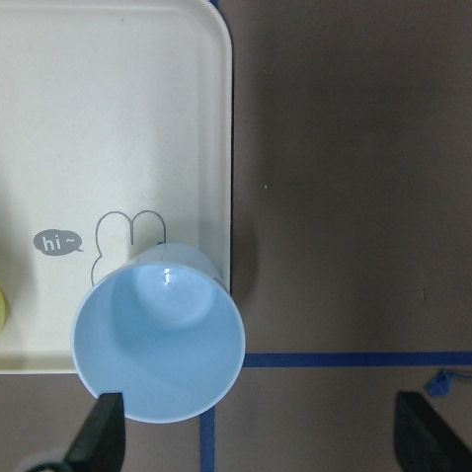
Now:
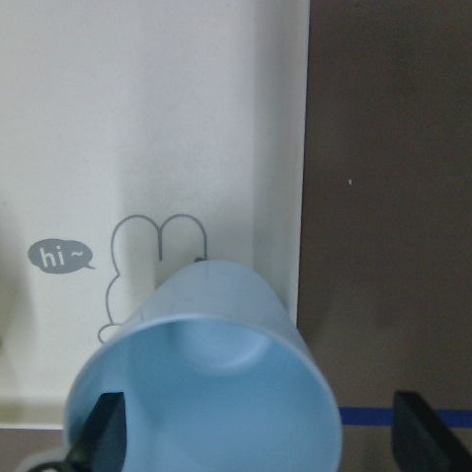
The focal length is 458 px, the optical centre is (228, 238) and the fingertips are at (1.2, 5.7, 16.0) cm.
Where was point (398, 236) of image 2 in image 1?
[302, 225]
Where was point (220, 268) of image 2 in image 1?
[174, 247]
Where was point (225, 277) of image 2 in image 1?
[177, 253]
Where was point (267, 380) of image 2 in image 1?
[208, 327]
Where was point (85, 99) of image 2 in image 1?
[78, 129]
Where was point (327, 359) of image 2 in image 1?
[254, 318]
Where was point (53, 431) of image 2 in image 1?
[49, 377]
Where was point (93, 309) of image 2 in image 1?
[81, 282]
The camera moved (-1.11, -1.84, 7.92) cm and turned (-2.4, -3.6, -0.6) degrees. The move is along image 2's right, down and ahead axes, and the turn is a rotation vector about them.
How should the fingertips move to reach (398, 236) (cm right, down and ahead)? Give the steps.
Same point in image 1: (302, 225)
Lens distortion: small
Corrected for the turn = (302, 225) rotated by (2.4, 3.6, 0.6) degrees = (332, 206)
Disparity in x = 332 - 398 = -66 px
Pixels from centre = 332 - 228 = 104 px
Depth = (focal length * move right - pixels from centre * move ahead) / disparity = (458 * (-1.11) - 104 * 7.92) / (-66) = (-508.38 - 823.68) / (-66) = -1332.06 / (-66) = 20.2 cm
Right of the camera = (x - centre x) * depth / focal length = (398 - 228) * 20.2 / 458 = 7.5 cm
Down from the camera = (y - centre y) * depth / focal length = (236 - 238) * 20.2 / 458 = -0.1 cm
From the fingertips = (right, down, depth) - fingertips = (7.5, -0.1, 20.2) - (1.2, 5.7, 16.0) = (6.3, -5.8, 4.2) cm
Between the fingers? no
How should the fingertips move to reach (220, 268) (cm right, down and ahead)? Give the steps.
Same point in image 1: (174, 247)
Lens distortion: small
Corrected for the turn = (174, 247) rotated by (2.4, 3.6, 0.6) degrees = (203, 227)
Disparity in y = 227 - 268 = -41 px
Pixels from centre = 227 - 238 = -11 px
Depth = (focal length * move down - pixels from centre * move ahead) / disparity = (458 * (-1.84) - (-11) * 7.92) / (-41) = (-842.72 - (-87.12)) / (-41) = -755.6 / (-41) = 18.4 cm
Right of the camera = (x - centre x) * depth / focal length = (220 - 228) * 18.4 / 458 = -0.3 cm
Down from the camera = (y - centre y) * depth / focal length = (268 - 238) * 18.4 / 458 = 1.2 cm
From the fingertips = (right, down, depth) - fingertips = (-0.3, 1.2, 18.4) - (1.2, 5.7, 16.0) = (-1.5, -4.5, 2.4) cm
Between the fingers? no
